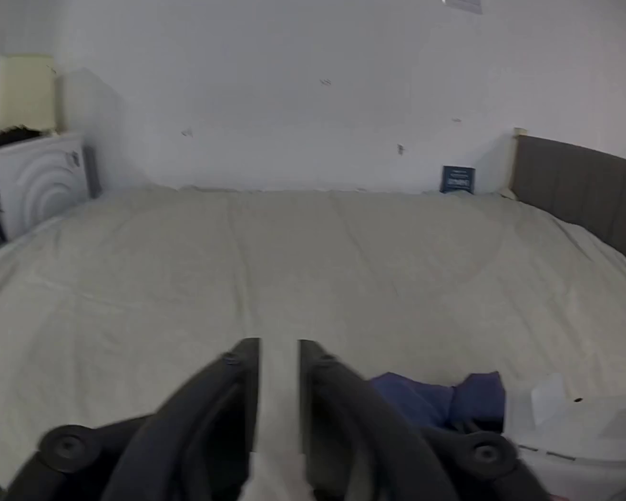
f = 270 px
[request] Work out how far the surface at (489, 148) is from the camera's viewpoint. Answer in inches. No need to be exact.
[reply] approximately 43 inches
[request] Depth to the surface at (234, 275), please. Answer in inches. No need to be exact.
[reply] approximately 19 inches
[request] What's the distance from my viewpoint to the surface at (498, 250) in inches? No need to be exact.
[reply] approximately 23 inches
[request] From the camera's point of view, is the surface at (87, 115) more than 30 inches away?
[reply] yes
